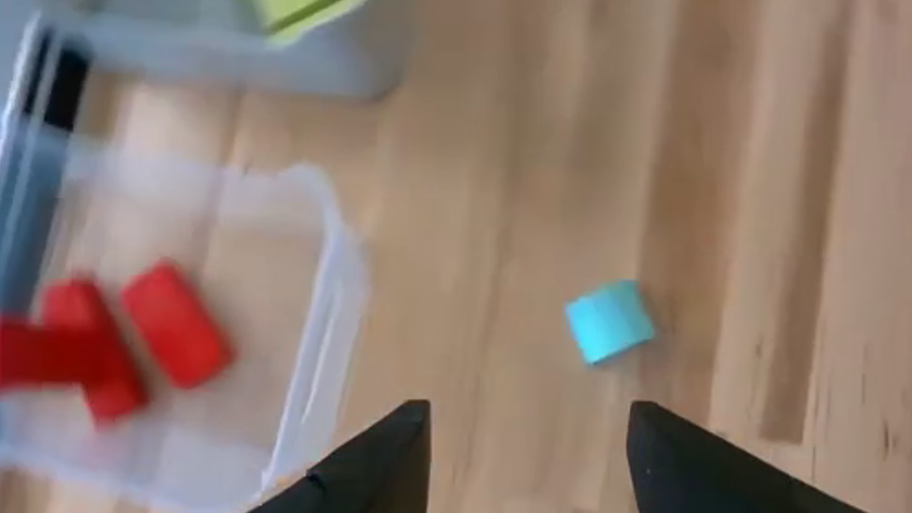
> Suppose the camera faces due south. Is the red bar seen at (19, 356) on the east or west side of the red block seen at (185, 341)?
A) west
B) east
B)
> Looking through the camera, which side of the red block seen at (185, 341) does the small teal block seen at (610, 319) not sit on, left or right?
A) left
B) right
A)
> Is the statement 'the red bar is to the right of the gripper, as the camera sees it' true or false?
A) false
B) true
A)
